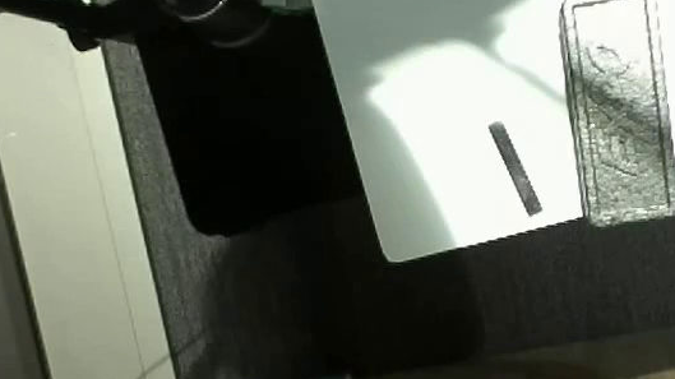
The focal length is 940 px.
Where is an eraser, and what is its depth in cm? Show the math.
Location: (620, 109)
Edge pixels: (570, 114), (666, 102)
Size in pixels = sqrt((666 - 570)^2 + (114 - 102)^2) = 97 px
Physical size: about 5.1 cm
Depth = focal length * physical size / size in pixels = 940 * 5.1 / 97 = 49.4 cm
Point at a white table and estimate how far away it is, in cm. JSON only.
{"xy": [444, 4], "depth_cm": 54.6}
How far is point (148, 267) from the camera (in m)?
1.50
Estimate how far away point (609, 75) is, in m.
0.51
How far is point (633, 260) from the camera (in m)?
1.32
